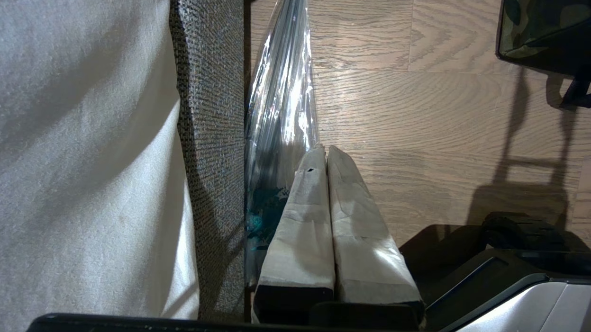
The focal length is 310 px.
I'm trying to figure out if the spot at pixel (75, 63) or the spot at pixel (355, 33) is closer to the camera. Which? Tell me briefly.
The spot at pixel (75, 63) is in front.
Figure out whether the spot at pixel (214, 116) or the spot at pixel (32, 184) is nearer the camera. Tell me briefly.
The spot at pixel (32, 184), I think.
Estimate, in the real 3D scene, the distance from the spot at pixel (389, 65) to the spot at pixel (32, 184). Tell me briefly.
Estimated: 0.510 meters.
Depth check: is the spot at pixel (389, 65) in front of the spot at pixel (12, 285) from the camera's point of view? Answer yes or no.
No.
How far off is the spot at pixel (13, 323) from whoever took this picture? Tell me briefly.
Its depth is about 0.092 meters.
